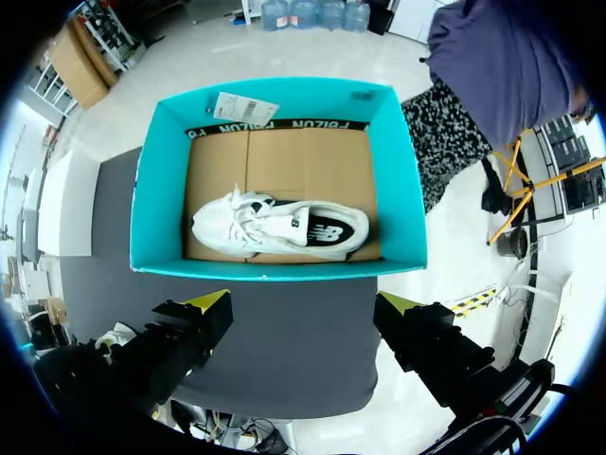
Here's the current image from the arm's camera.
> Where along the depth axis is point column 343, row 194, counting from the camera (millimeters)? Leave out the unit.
375
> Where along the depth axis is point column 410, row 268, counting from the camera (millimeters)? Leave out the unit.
210
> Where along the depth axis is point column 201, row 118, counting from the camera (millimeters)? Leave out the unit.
313
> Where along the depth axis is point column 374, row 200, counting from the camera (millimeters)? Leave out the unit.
375
